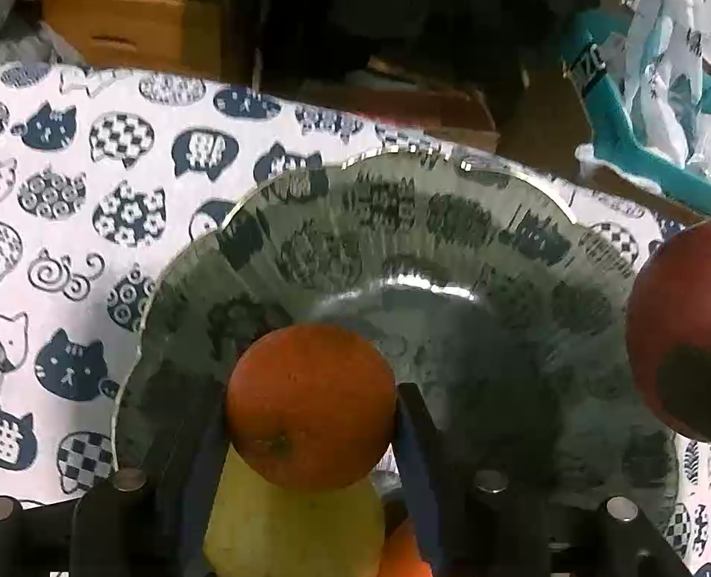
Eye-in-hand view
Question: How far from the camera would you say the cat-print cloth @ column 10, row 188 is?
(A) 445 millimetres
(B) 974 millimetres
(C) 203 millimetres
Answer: C

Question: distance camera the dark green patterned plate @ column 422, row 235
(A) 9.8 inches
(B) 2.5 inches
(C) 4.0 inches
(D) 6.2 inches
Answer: A

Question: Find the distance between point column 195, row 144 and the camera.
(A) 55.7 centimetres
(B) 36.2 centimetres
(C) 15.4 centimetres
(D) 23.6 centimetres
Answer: D

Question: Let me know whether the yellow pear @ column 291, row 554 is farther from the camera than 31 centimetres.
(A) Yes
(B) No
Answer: B

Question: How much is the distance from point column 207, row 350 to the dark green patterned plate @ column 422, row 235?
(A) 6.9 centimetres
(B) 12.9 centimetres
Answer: B

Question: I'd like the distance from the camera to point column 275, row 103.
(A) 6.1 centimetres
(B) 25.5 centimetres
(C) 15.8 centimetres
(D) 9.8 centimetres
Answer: B

